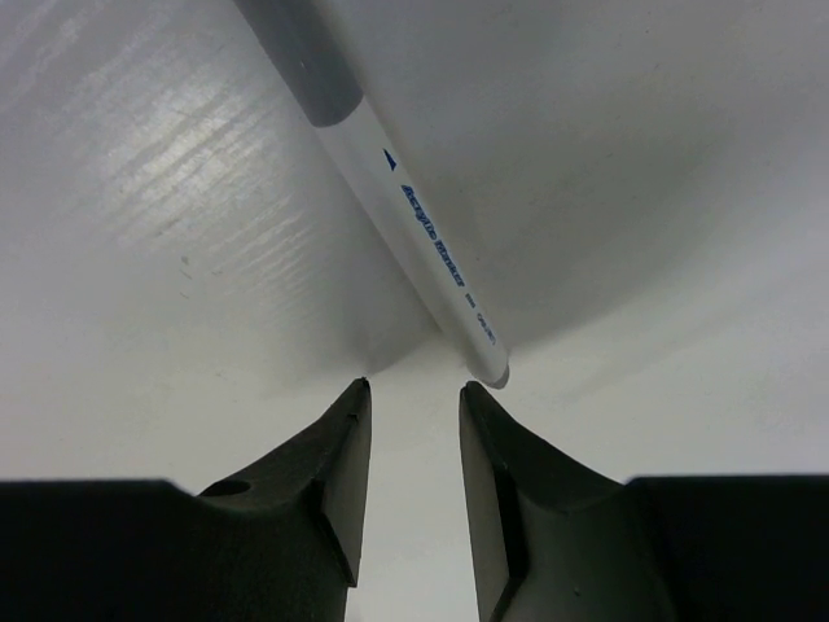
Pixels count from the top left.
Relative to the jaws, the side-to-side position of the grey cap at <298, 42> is 21 millimeters left.
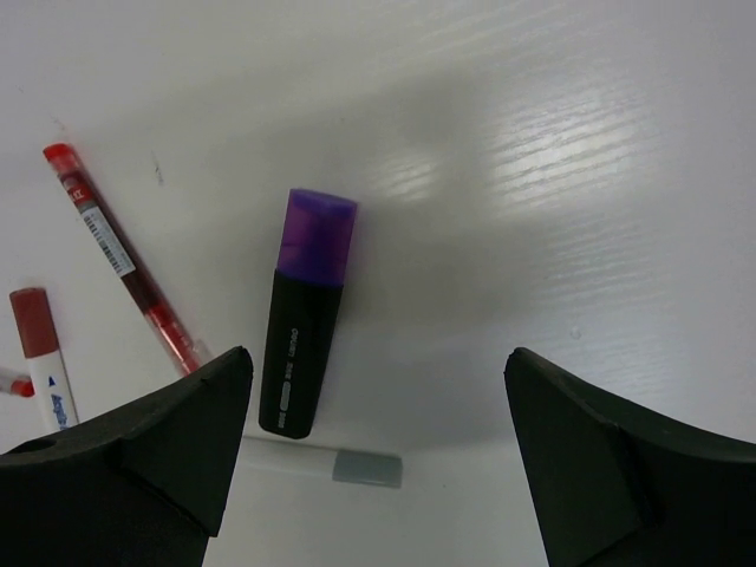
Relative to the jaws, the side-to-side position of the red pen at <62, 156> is 128 millimeters left.
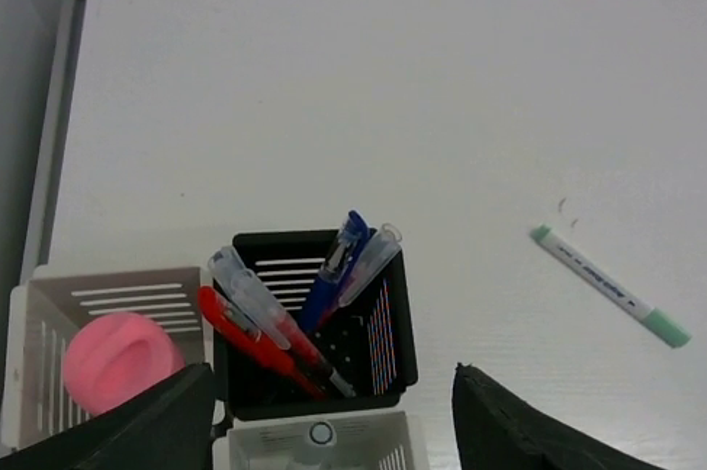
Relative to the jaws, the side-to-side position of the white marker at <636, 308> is 198 millimeters right.
